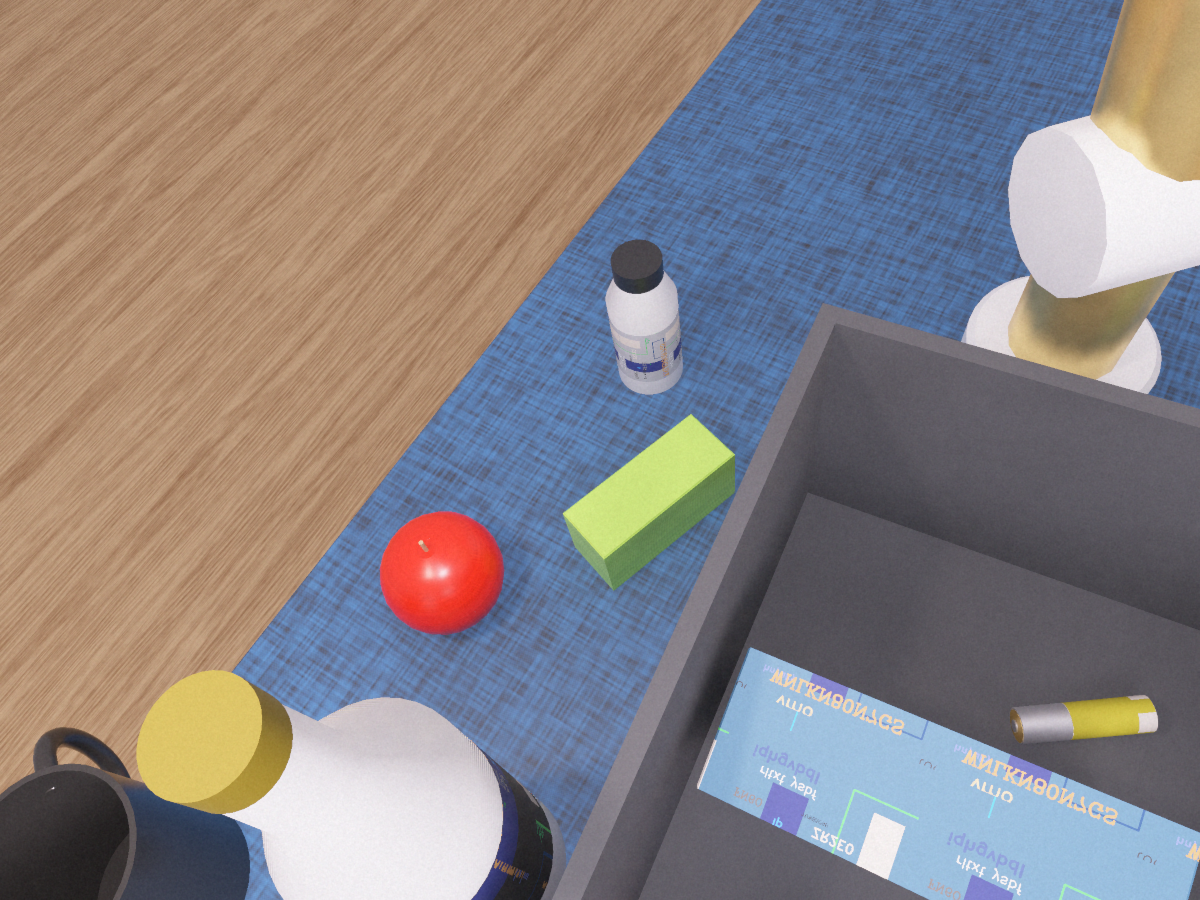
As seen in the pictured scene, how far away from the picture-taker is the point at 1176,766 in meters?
0.446

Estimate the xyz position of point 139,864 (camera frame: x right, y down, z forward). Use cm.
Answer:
(-19.9, 18.0, 38.9)

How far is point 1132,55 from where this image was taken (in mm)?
373

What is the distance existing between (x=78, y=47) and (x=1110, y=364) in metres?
2.800

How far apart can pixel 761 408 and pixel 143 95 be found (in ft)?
7.632

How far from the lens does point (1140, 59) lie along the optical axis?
0.370 m

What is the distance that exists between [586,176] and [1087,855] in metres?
1.808

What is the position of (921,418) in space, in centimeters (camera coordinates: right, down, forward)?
(15.5, -1.5, 43.2)

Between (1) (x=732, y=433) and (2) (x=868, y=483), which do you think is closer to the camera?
(2) (x=868, y=483)

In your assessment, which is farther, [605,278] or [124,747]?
[124,747]

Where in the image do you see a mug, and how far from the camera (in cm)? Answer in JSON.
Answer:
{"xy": [90, 834], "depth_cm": 46.8}

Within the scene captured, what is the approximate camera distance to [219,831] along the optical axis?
464mm

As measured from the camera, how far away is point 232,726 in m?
0.208

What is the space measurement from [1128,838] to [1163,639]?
0.619ft

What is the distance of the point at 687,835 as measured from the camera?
45.9 cm

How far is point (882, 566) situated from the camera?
1.694ft

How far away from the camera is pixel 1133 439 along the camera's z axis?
1.239 feet

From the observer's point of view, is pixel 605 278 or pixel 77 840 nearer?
pixel 77 840
